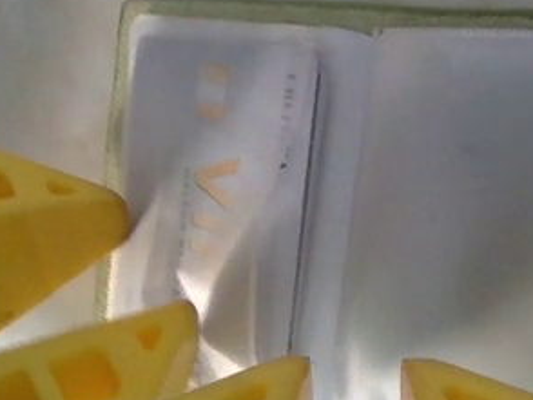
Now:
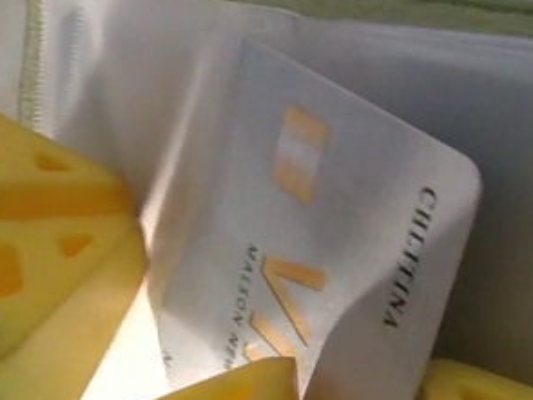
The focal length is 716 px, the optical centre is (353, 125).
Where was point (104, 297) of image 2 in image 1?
moved
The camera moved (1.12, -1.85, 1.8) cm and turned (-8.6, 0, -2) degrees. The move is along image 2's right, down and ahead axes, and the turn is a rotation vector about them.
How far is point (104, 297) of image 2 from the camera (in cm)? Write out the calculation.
Match in image 1: it moved, so can't triangulate
Estimated depth ≈ 11.2 cm
